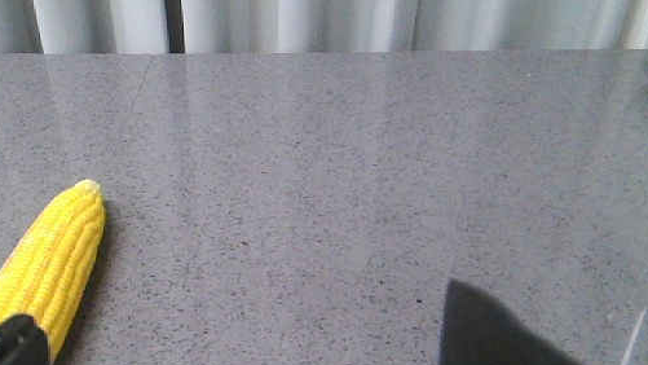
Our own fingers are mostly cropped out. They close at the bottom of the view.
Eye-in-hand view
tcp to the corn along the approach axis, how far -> Approximately 8.8 inches
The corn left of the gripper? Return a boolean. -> True
